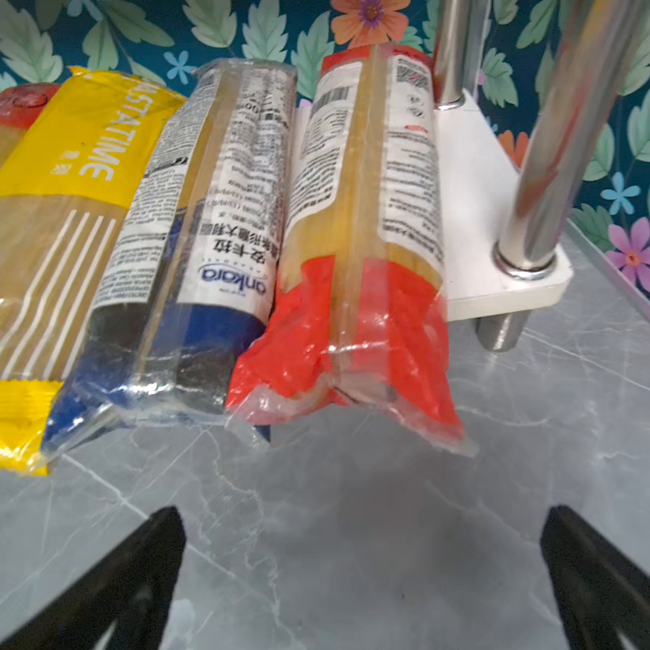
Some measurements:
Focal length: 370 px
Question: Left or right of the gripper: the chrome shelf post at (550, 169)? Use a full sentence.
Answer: With the gripper as reference, the chrome shelf post at (550, 169) sits to the right.

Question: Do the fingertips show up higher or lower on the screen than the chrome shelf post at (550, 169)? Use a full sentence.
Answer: The fingertips are lower in the photo.

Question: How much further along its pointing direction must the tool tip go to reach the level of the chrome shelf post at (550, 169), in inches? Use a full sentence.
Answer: Depth-wise, along the approach, the chrome shelf post at (550, 169) lies in front of the fingers by 3.3 inches.

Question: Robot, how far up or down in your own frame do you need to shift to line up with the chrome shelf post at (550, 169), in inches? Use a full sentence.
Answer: The end-effector-frame vertical offset from the gripper line to the chrome shelf post at (550, 169) comes out to 2.9 inches up.

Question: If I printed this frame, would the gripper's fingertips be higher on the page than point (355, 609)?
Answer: Yes.

